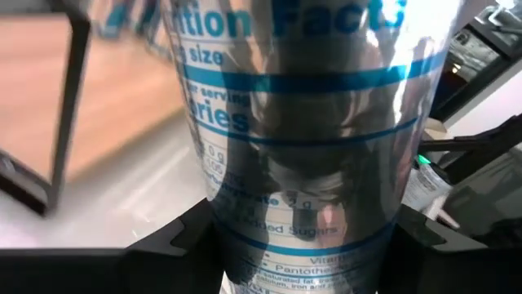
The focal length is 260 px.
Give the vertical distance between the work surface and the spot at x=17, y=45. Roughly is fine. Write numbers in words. Four centimetres.
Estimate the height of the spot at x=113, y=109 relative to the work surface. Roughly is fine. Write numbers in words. Five centimetres.
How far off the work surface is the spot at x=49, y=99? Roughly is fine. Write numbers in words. Four centimetres.
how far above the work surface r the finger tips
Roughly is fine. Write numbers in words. Nineteen centimetres.
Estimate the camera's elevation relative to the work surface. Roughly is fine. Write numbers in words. Twenty-five centimetres.
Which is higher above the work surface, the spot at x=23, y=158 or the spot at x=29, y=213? The spot at x=23, y=158.
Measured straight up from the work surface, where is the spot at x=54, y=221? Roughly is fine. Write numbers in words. Zero centimetres.
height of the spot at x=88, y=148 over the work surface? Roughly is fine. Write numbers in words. Five centimetres.
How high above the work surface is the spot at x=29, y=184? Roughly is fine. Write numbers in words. Four centimetres.
